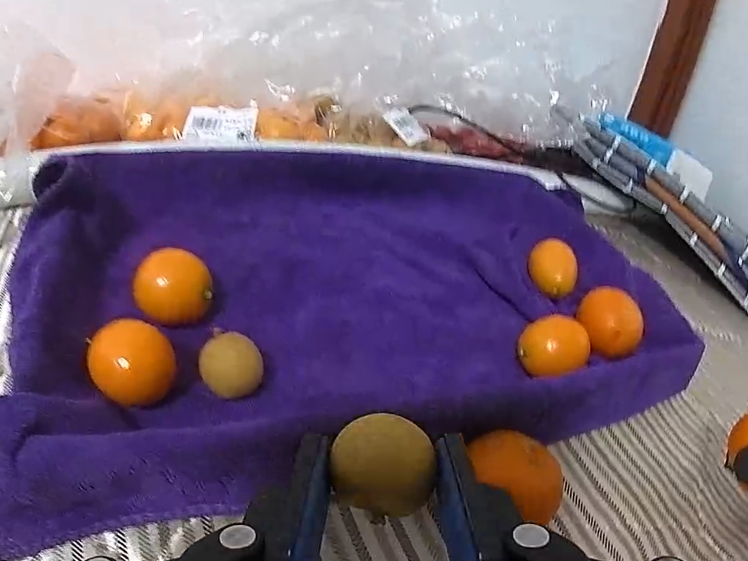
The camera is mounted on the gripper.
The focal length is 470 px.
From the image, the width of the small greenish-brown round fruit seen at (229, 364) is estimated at 25 millimeters.
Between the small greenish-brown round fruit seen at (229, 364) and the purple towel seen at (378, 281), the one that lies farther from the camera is the purple towel.
